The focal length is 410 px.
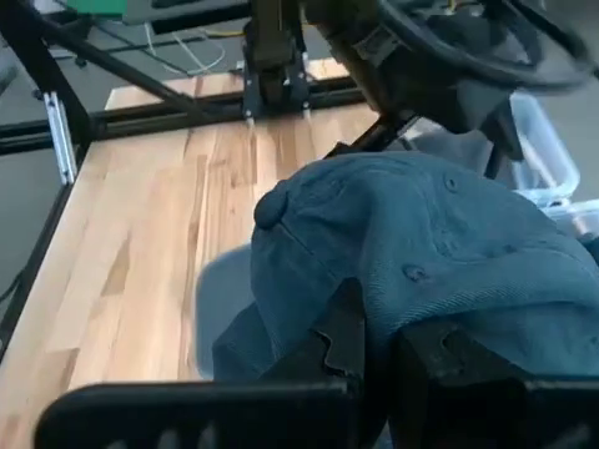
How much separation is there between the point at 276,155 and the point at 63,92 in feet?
1.253

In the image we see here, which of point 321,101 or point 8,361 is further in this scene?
point 321,101

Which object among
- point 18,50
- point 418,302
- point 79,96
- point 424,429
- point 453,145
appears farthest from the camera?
point 79,96

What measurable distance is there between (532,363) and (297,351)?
70 mm

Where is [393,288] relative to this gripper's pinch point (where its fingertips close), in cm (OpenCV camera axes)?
(0.2, -0.4, -1.6)

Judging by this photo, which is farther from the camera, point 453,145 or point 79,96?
point 79,96

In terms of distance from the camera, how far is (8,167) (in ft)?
2.577

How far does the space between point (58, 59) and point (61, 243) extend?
31.3cm

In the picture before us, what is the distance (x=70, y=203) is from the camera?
0.690 meters

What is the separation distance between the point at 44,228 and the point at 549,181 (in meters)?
0.711

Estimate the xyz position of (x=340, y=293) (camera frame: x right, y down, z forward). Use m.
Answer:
(0.010, 0.016, 0.093)

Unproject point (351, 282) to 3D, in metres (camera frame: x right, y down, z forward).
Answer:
(0.013, 0.015, 0.101)

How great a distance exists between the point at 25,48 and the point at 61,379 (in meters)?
0.508

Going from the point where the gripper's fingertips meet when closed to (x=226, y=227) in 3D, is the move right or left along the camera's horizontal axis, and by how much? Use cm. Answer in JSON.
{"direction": "left", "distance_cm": 12.7}

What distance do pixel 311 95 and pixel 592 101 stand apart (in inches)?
79.00

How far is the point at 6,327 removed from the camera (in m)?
0.538

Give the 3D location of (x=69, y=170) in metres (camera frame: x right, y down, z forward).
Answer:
(-0.397, -0.094, 0.730)

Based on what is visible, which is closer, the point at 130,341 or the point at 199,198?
the point at 130,341

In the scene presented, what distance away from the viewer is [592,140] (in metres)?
1.816

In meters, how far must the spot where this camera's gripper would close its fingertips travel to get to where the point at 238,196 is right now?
0.560

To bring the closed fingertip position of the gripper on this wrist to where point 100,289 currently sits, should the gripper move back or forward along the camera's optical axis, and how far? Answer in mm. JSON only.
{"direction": "forward", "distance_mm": 457}

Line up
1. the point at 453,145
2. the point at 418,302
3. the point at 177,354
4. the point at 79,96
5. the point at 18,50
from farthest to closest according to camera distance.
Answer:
1. the point at 79,96
2. the point at 18,50
3. the point at 453,145
4. the point at 177,354
5. the point at 418,302

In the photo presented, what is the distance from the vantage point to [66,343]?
20.35 inches

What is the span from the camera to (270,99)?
0.760m

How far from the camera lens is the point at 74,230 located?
64.9 cm

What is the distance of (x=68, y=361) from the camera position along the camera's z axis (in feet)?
1.645

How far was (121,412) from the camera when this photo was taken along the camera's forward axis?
0.036m
